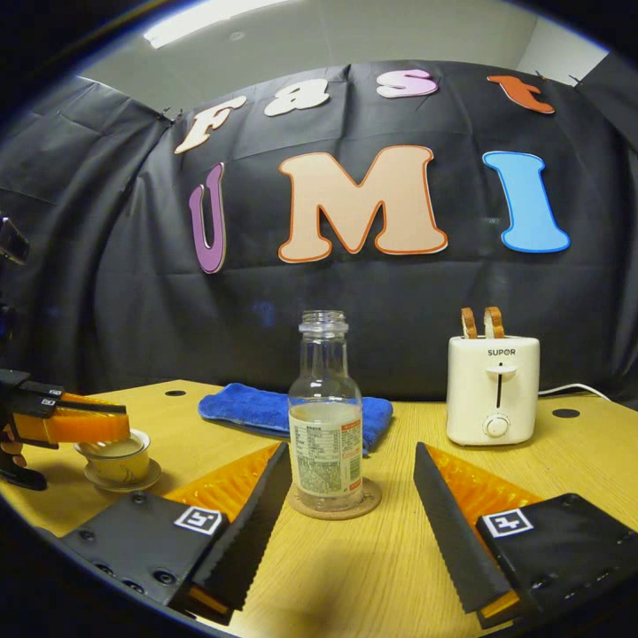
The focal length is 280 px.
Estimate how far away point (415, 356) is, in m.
0.60
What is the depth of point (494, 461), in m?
0.30
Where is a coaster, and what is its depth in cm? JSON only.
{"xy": [335, 505], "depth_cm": 21.0}
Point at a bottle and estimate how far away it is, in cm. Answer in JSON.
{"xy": [326, 426], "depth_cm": 20.4}
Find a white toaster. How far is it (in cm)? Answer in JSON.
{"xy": [494, 391], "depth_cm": 32.7}
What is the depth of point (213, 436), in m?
0.38
